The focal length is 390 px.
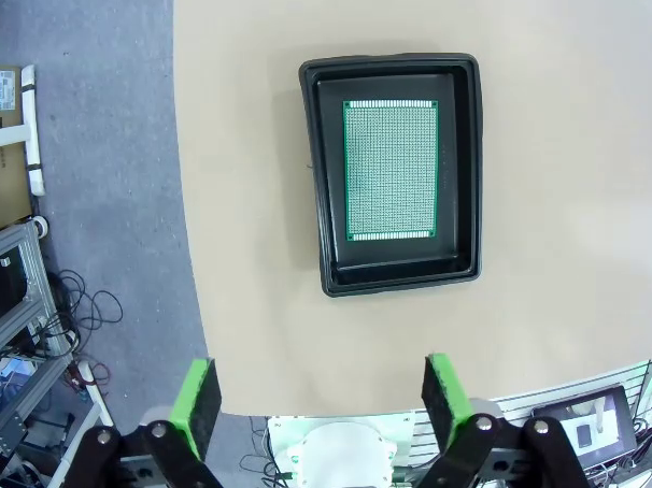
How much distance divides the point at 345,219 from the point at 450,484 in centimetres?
27.0

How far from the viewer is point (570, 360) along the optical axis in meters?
0.400

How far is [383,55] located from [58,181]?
1328 millimetres

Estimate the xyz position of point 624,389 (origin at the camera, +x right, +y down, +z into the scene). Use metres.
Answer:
(0.630, 0.306, 0.600)

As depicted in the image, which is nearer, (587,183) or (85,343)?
(587,183)

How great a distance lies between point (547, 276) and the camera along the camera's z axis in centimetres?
36.0

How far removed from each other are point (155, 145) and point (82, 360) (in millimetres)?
1022

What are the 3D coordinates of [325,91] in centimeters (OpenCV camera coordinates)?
(0.0, -12.1, 29.4)

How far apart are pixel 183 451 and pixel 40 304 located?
4.666 feet

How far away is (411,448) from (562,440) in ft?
2.034

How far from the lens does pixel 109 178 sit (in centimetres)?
115.0

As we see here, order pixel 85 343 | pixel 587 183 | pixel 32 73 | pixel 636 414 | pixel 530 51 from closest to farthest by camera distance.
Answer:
1. pixel 530 51
2. pixel 587 183
3. pixel 636 414
4. pixel 32 73
5. pixel 85 343

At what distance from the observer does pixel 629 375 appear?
1.972ft

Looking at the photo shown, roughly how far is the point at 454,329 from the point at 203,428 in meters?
0.308

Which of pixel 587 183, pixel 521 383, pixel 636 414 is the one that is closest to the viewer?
pixel 587 183

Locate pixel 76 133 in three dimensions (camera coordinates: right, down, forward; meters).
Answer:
(-0.842, -0.375, 1.088)

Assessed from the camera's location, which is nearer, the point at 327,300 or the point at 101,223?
the point at 327,300

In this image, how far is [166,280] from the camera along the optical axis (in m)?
1.284

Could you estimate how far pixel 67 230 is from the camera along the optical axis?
3.971ft

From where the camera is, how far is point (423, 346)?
381 millimetres

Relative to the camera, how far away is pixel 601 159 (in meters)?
0.318

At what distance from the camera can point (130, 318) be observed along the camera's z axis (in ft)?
4.401
